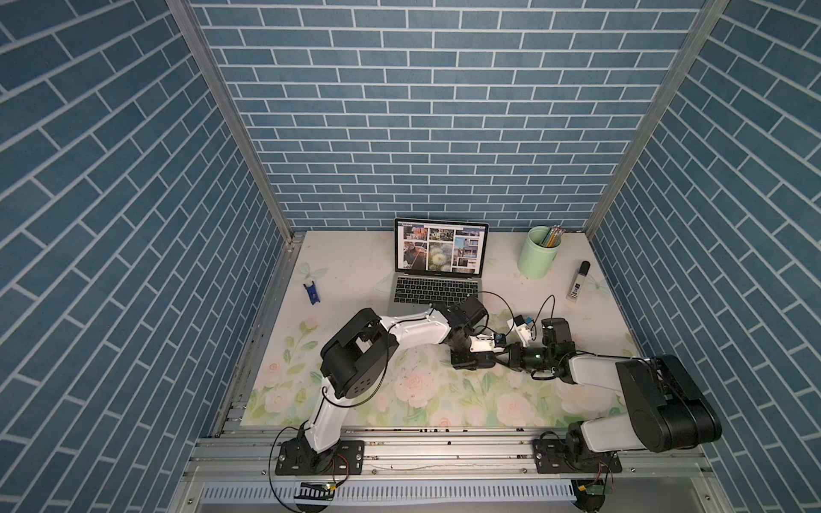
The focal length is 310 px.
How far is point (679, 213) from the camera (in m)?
0.830
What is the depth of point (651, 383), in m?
0.471
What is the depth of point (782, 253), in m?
0.585
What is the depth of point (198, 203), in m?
0.778
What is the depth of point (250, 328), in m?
1.018
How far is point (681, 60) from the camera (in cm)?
78.7
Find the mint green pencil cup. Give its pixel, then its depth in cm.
(536, 261), 105.9 cm
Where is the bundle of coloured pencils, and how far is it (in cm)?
(552, 238), 100.6 cm
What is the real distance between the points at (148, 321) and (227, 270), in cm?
27.3
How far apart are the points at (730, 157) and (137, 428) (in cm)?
134.4
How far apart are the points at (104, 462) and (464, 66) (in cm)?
110.6
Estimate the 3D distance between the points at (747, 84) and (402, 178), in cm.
86.2
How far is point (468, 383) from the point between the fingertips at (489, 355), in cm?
9.7
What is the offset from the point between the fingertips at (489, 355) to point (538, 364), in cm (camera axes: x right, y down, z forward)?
10.3, -0.8, -9.5
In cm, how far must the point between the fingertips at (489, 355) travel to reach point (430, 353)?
17.0
